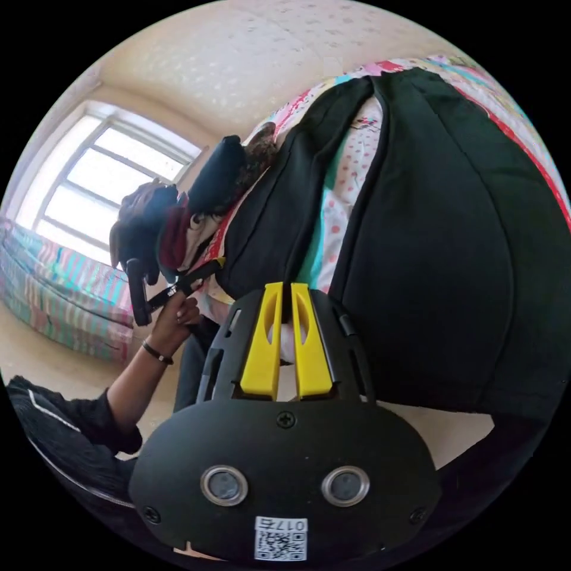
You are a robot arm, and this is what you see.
Report the depth value at the surface at column 206, row 292. (Unit: mm) Format: JSON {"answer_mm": 407}
Figure out whether the surface at column 151, row 229 or the surface at column 298, row 255 is nearer the camera. Format: JSON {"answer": "surface at column 298, row 255"}
What's the camera-distance offset of the surface at column 251, row 230 beyond the surface at column 253, row 376, in mm? Format: JSON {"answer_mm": 245}
depth from camera for the surface at column 316, row 342
(Unit: mm) Format: JSON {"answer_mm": 77}
the depth at the surface at column 185, row 363, in mm? Format: JSON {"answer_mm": 380}
